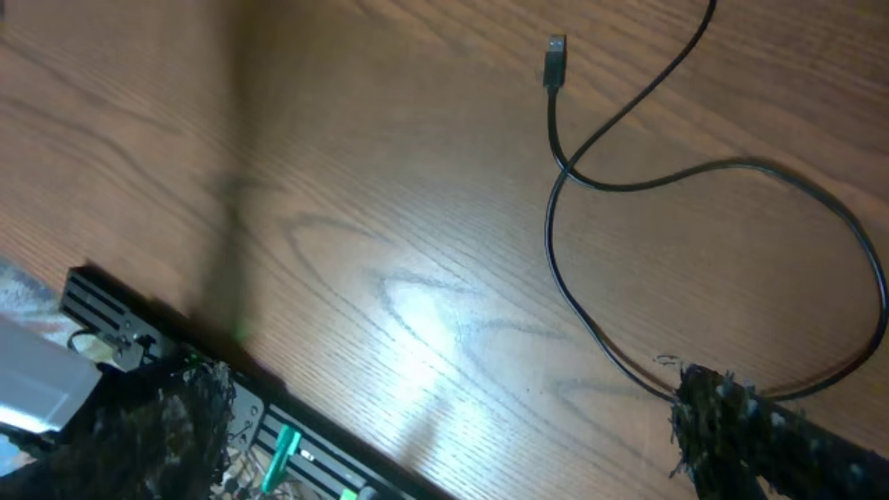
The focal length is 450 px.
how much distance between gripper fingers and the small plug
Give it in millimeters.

345

